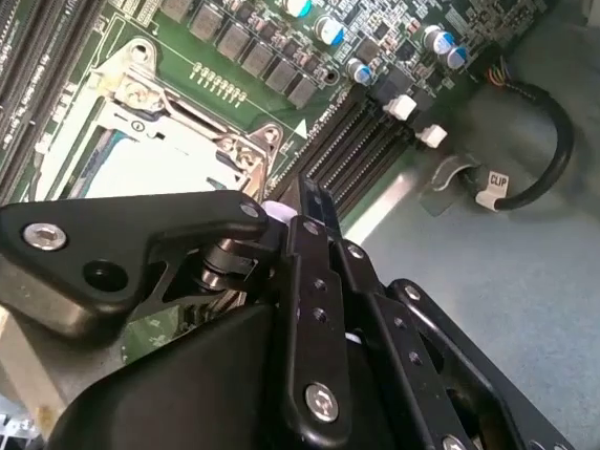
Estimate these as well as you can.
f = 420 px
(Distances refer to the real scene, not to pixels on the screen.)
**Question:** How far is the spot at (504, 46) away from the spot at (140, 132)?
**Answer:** Roughly 0.147 m

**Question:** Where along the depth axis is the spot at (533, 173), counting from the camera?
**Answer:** Roughly 0.143 m

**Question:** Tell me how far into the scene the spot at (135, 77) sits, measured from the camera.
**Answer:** Roughly 0.140 m

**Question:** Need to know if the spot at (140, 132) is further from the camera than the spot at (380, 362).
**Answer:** Yep

